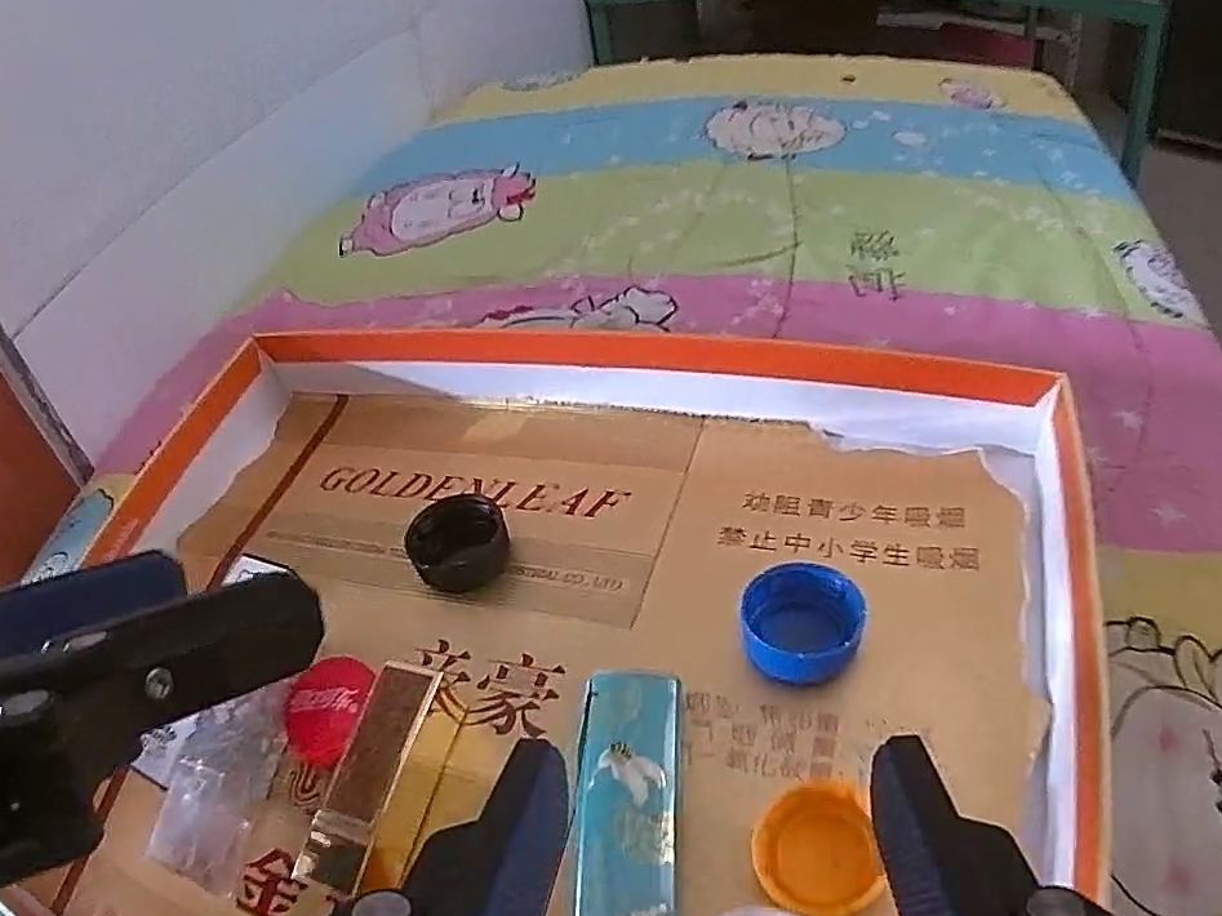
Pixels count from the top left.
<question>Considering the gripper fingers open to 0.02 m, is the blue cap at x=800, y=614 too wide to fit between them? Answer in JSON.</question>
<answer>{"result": true}</answer>
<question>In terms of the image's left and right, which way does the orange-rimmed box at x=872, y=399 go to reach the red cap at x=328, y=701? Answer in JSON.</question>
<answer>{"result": "left"}</answer>
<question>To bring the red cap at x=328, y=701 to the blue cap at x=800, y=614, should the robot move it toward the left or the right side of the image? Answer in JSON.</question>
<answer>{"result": "right"}</answer>
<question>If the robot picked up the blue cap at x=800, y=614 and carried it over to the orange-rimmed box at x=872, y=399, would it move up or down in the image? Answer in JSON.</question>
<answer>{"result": "up"}</answer>
